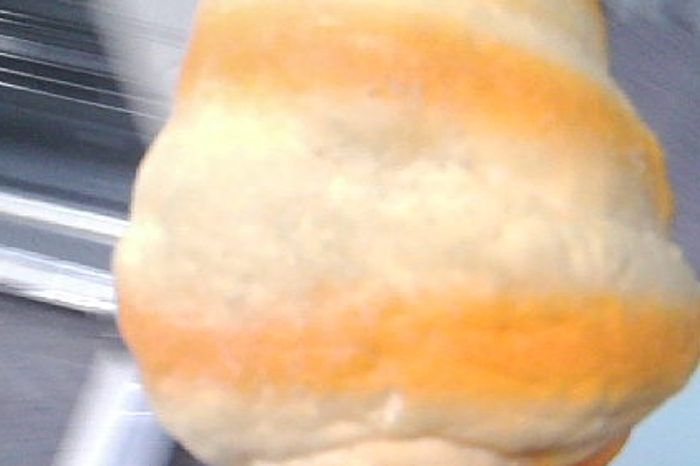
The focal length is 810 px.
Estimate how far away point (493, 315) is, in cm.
8.8
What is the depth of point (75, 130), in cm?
42.2
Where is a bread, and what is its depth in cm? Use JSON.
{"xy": [403, 272], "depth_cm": 8.6}
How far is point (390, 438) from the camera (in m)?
0.09
